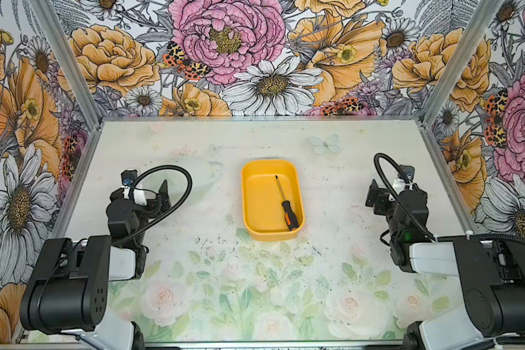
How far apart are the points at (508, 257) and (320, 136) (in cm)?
72.3
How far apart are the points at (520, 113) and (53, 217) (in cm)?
128.7
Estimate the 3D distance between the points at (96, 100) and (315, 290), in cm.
93.9
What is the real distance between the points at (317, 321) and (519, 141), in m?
0.66
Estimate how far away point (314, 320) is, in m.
0.82
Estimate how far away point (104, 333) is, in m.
0.55
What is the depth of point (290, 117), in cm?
128.7
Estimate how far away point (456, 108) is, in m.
1.12
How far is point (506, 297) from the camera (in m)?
0.46
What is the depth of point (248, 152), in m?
1.14
